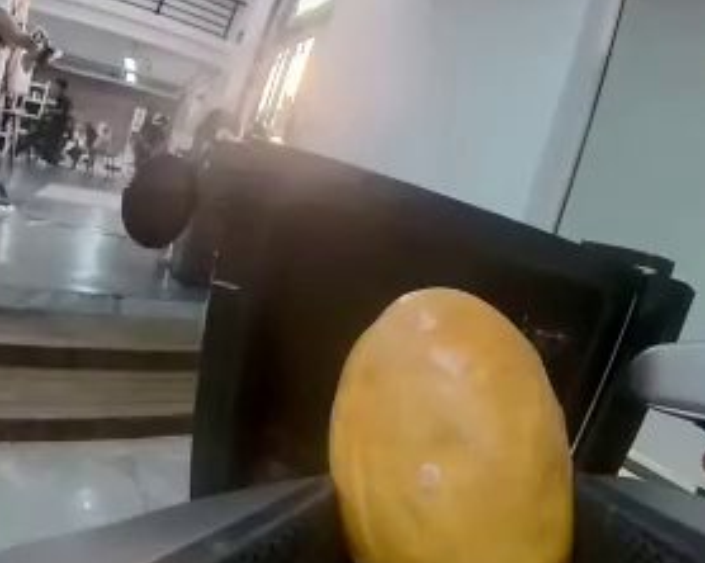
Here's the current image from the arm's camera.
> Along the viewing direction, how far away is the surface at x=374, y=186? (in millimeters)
316 mm
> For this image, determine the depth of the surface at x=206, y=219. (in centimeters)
244.6 cm
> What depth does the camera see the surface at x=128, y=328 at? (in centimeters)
195.4 cm
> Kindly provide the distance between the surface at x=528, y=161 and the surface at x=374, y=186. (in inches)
52.9 in
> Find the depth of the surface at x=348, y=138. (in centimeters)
265.1 cm
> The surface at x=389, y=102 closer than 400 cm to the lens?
yes
